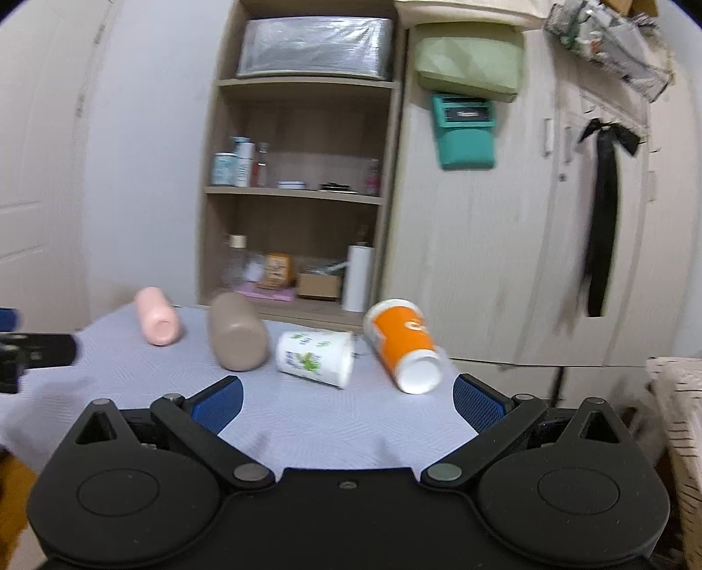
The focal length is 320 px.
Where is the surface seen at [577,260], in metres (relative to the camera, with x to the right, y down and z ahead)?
(0.610, -0.115, 0.702)

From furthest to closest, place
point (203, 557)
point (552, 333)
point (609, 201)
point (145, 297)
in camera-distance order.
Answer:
point (552, 333) → point (609, 201) → point (145, 297) → point (203, 557)

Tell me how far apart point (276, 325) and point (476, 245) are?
486 millimetres

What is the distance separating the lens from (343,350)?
0.370 metres

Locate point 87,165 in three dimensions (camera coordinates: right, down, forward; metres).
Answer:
(-1.206, -0.644, 1.060)

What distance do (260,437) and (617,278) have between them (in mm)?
995

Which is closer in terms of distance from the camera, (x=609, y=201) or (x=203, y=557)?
(x=203, y=557)

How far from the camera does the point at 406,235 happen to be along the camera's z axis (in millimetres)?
720

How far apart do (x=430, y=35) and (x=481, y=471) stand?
77.6 cm

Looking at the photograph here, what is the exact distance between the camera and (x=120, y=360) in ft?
1.184

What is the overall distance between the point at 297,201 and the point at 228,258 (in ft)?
0.959

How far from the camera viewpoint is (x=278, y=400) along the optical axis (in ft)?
1.153

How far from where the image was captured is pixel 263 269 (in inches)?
40.46

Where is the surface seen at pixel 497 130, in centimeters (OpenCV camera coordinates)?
(35.1, -40.3, 62.6)

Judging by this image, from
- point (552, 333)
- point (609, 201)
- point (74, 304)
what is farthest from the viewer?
point (74, 304)

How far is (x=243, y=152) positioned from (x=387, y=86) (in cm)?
41.6

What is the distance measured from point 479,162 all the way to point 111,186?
1432mm

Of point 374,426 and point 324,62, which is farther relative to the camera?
point 324,62

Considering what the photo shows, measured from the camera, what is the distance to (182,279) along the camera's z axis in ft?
4.012

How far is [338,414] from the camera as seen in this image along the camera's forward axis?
0.342 m

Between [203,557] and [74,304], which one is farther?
[74,304]

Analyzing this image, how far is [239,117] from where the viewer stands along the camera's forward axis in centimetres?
87.0

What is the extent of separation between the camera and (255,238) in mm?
1077
